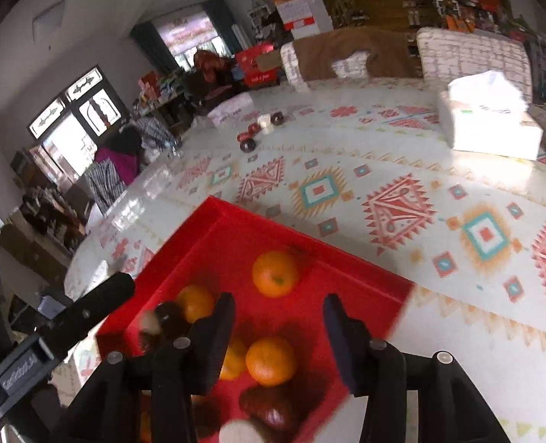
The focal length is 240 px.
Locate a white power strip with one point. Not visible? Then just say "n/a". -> n/a
